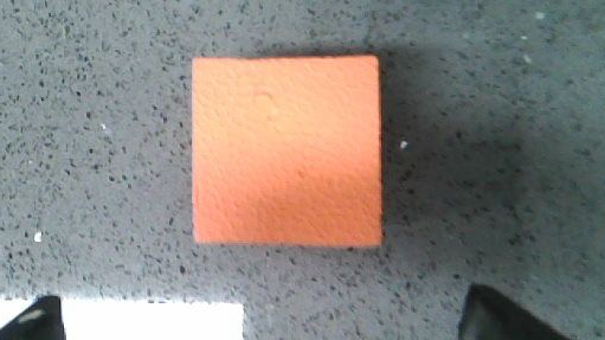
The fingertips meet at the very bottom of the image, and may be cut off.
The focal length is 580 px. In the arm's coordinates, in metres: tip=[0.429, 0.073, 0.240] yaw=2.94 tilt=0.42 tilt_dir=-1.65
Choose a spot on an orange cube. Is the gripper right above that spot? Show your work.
Orange cube: at (288, 156)
Where the gripper would land: (292, 270)
Error right in the image ~ 0.002 m
Error up in the image ~ 0.042 m
Image right, in the arm's axes = (cos(yaw), sin(yaw)) = (cos(2.94), sin(2.94)) = (-0.980, 0.200)
Image up, in the arm's axes = (-sin(yaw), cos(yaw)) = (-0.200, -0.980)
Move = error right * image right + error up * image up = 0.002 * (-0.980, 0.200) + 0.042 * (-0.200, -0.980) = (-0.010, -0.041) m
Goal = tip + move = (0.429, 0.073) + (-0.010, -0.041) = (0.419, 0.032) m
Distance to move = sqrt((-0.010)**2 + (-0.041)**2) = 0.042 m
Lined up (within 0.02 m)? 0.042 >= 0.02, so no
